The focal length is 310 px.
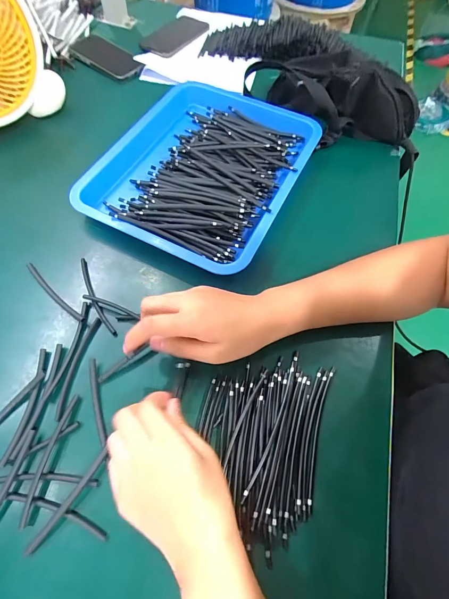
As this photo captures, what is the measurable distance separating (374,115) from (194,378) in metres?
0.526

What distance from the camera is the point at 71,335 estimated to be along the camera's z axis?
36.0 cm

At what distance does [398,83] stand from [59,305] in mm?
581

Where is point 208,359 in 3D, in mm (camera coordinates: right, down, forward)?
(-15, 58, 300)

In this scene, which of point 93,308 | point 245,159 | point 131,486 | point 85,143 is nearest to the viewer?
point 131,486

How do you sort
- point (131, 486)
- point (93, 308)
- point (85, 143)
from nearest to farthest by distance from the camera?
point (131, 486) → point (93, 308) → point (85, 143)

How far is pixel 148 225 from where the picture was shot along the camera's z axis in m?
0.398

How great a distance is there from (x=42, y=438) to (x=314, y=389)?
28.0 centimetres

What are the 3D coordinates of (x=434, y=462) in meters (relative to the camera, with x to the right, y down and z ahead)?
(0.164, 0.127, 0.242)

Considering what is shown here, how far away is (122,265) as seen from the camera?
402mm

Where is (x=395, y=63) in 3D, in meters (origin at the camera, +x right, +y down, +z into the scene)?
(0.390, -0.537, 0.708)

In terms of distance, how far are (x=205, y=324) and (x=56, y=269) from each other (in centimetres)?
23.9

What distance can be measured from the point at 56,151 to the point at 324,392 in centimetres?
59.3

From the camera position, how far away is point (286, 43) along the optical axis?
60.3 centimetres

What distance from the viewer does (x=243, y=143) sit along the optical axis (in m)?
0.475

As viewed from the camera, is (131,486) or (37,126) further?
(37,126)

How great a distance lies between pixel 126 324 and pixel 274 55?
23.71 inches

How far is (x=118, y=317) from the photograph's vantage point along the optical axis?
14.40 inches

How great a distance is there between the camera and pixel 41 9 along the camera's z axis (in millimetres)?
607

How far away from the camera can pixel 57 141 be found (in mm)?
562

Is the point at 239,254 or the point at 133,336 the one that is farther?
the point at 239,254

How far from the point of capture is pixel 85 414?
1.051 ft
